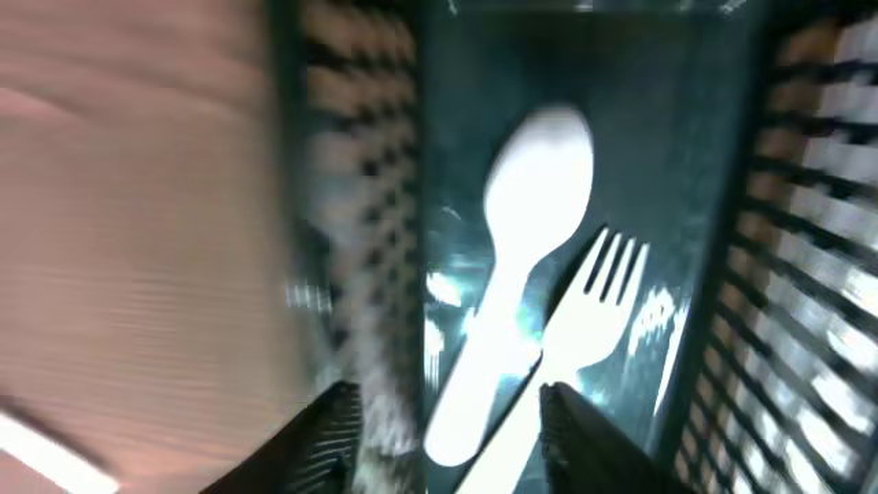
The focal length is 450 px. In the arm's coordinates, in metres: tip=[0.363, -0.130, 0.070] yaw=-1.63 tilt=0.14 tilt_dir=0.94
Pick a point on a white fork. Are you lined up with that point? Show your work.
White fork: pixel (591, 309)
Going straight down, the gripper lands at: (467, 256)
Error right in the picture ≈ 0.050 m
Error up in the picture ≈ -0.018 m
Picture right, in the arm's axes = (cos(yaw), sin(yaw)) = (cos(-1.63), sin(-1.63)) = (-0.059, -0.998)
Picture up, in the arm's axes = (-sin(yaw), cos(yaw)) = (0.998, -0.059)
Move = error right · picture right + error up · picture up = 0.050 · (-0.059, -0.998) + (-0.018) · (0.998, -0.059) = (-0.021, -0.049) m
Target = tip + move = (0.363, -0.130) + (-0.021, -0.049) = (0.342, -0.179) m
Length of the move = √((-0.021)² + (-0.049)²) = 0.053 m
Lined up (within 0.02 m)? 0.053 ≥ 0.02, so no
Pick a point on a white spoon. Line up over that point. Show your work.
White spoon: pixel (528, 235)
Going straight down, the gripper lands at: (467, 256)
Error right in the picture ≈ 0.023 m
Error up in the picture ≈ 0.010 m
Picture right, in the arm's axes = (cos(yaw), sin(yaw)) = (cos(-1.63), sin(-1.63)) = (-0.059, -0.998)
Picture up, in the arm's axes = (-sin(yaw), cos(yaw)) = (0.998, -0.059)
Move = error right · picture right + error up · picture up = 0.023 · (-0.059, -0.998) + 0.010 · (0.998, -0.059) = (0.009, -0.024) m
Target = tip + move = (0.363, -0.130) + (0.009, -0.024) = (0.372, -0.154) m
Length of the move = √(0.009² + (-0.024)²) = 0.026 m
Lined up before the move (within 0.02 m)? 0.026 ≥ 0.02, so no
